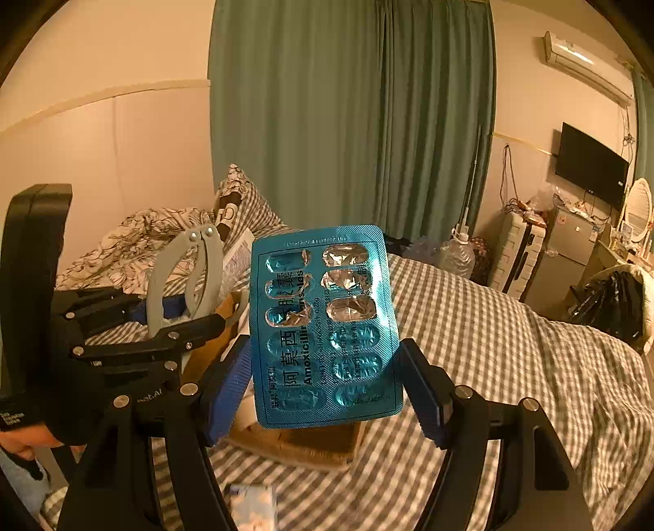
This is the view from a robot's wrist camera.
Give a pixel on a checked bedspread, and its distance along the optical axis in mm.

(x=491, y=347), 368 mm

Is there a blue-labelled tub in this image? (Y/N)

N.

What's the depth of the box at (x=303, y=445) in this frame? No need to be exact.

186 mm.

